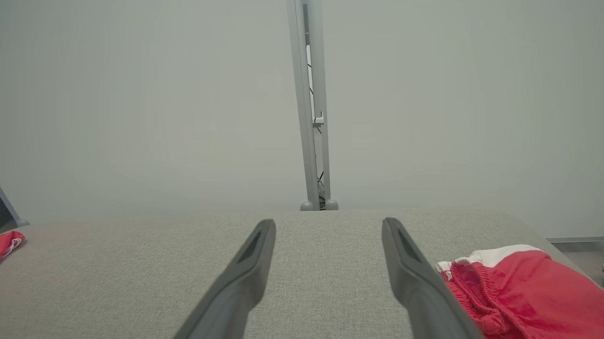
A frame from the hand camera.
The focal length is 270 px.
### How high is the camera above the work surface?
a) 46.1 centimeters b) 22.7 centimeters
b) 22.7 centimeters

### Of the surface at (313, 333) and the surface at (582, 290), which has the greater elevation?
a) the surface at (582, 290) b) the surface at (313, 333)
a) the surface at (582, 290)

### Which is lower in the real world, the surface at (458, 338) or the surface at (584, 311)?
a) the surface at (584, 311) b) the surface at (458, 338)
a) the surface at (584, 311)

